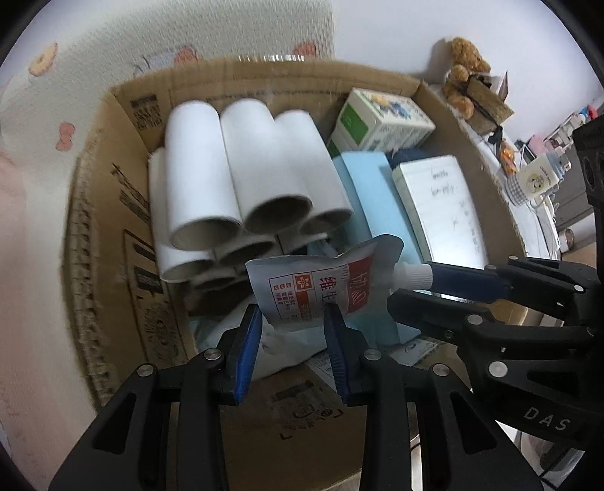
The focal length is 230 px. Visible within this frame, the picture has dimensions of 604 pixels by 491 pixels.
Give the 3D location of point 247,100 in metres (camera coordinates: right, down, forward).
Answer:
(-0.039, -0.119, 0.152)

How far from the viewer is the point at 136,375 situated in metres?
0.059

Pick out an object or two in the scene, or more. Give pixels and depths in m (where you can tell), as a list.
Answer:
- open cardboard box (113, 234): 0.095 m
- white spouted pouch (321, 283)

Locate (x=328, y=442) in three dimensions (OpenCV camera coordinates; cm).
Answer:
(1.6, 9.8, 9.0)

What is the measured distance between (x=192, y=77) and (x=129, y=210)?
0.336ft

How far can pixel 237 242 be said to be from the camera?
156 millimetres

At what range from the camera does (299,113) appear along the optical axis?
0.174 m

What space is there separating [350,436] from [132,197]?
0.196m

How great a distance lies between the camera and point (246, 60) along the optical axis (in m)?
0.123

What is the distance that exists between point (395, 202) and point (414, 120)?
8.9 centimetres

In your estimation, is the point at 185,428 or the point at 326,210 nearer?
the point at 185,428

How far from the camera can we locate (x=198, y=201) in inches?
4.33

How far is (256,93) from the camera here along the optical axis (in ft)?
0.498

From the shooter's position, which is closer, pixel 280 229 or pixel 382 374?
pixel 382 374

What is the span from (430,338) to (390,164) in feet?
0.514

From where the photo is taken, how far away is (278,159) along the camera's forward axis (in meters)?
0.136

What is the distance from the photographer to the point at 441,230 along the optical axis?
0.168 m

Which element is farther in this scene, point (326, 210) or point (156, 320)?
point (326, 210)
